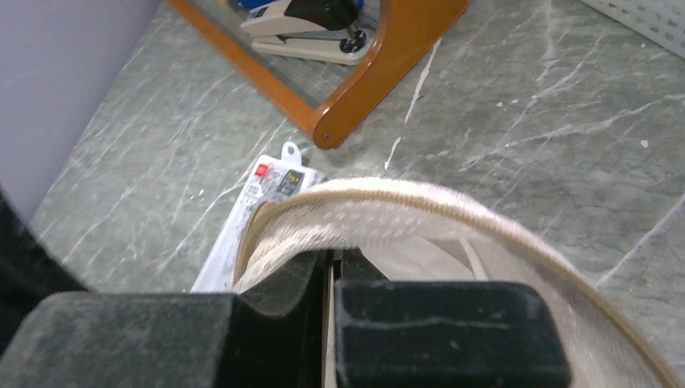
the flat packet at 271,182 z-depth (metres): 0.33
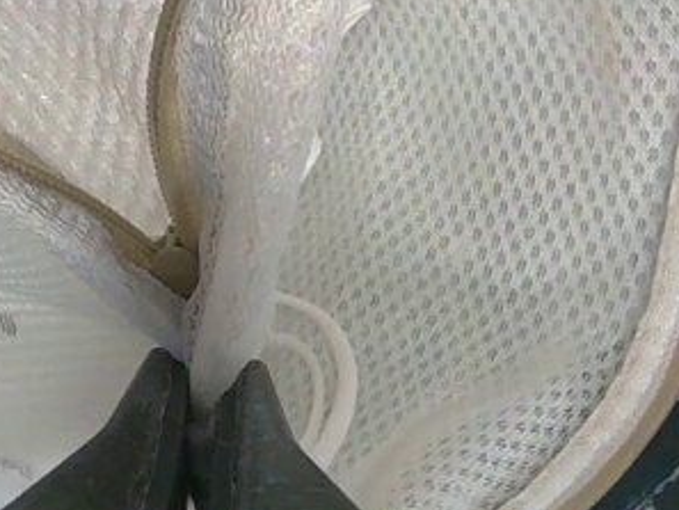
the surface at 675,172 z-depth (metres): 0.17
